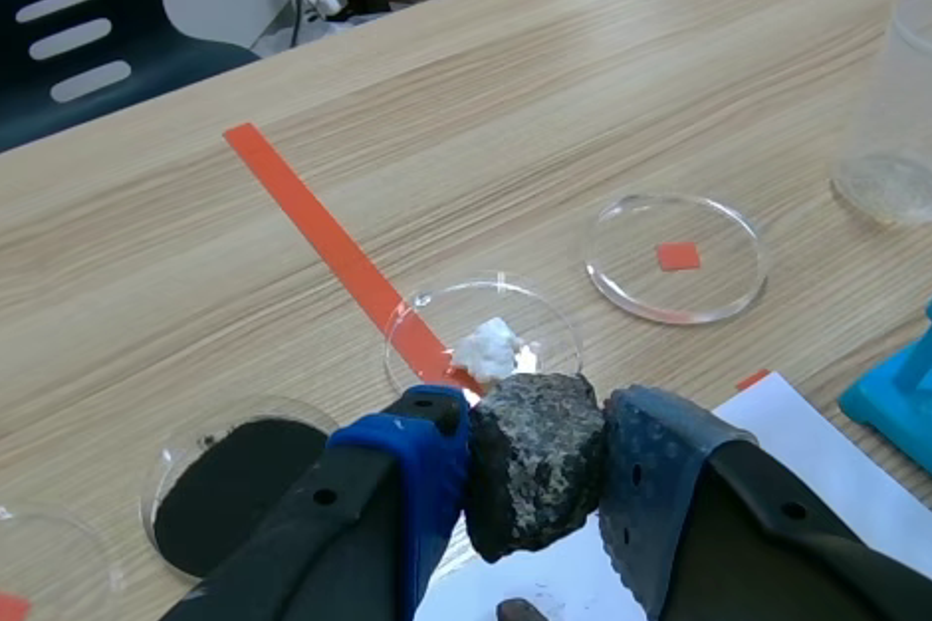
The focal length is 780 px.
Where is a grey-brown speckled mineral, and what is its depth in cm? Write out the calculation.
Position in the image: (534, 481)
Endpoints: (535, 375), (535, 548)
Span in the image = 548 - 375 = 173 px
Real span ≈ 3.2 cm
Distance = focal length * real span / span in the image = 780 * 3.2 / 173 = 14.4 cm
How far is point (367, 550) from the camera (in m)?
0.104
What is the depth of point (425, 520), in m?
0.124
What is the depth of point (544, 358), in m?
0.359
